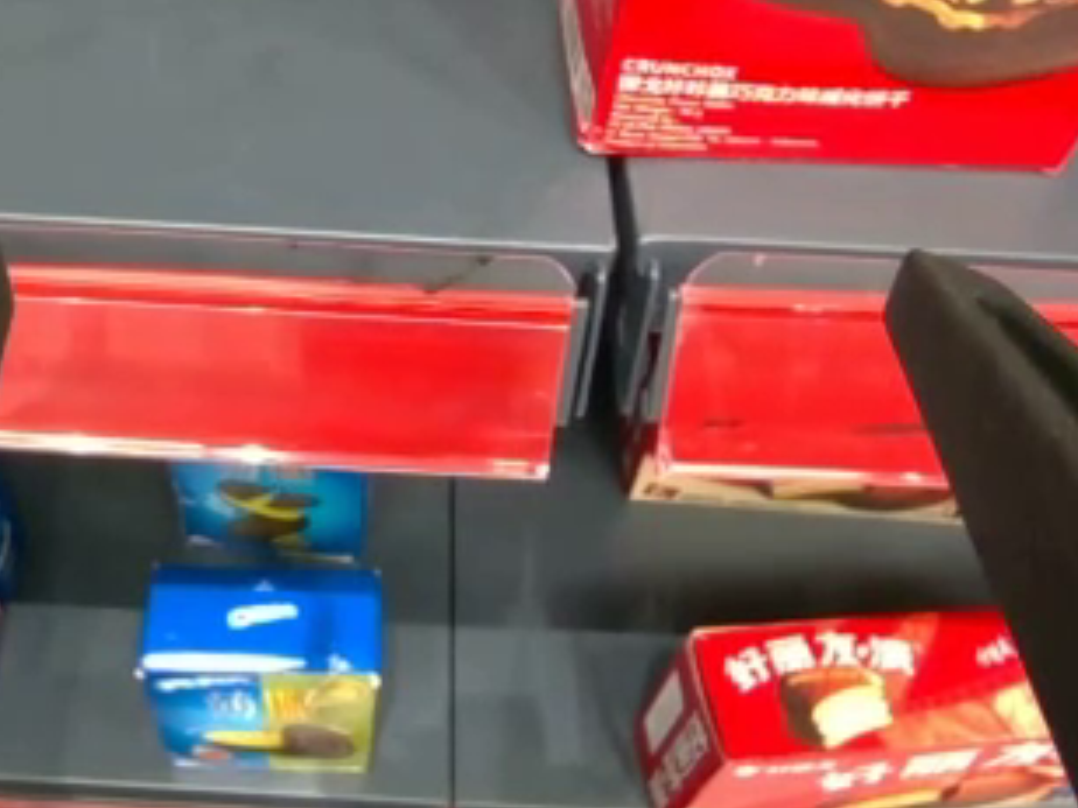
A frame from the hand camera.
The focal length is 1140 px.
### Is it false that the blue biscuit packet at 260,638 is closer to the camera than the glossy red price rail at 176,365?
Yes.

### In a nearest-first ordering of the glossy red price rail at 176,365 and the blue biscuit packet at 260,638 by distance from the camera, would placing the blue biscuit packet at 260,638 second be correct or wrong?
Correct.

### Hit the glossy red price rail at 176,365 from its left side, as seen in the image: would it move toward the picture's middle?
Yes.

